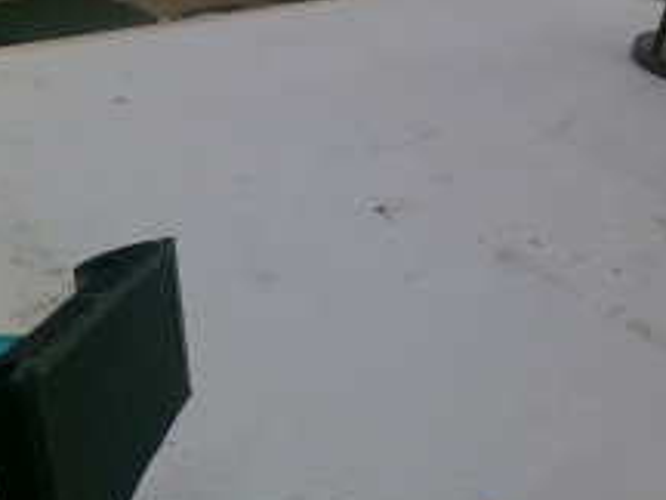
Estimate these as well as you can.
range to point (374,171) (cm): 28.4
pixel of the white mat: (386,177)
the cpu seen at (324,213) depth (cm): No cpu in view.
farther from camera (point (16,121) vs point (4,384)): point (16,121)
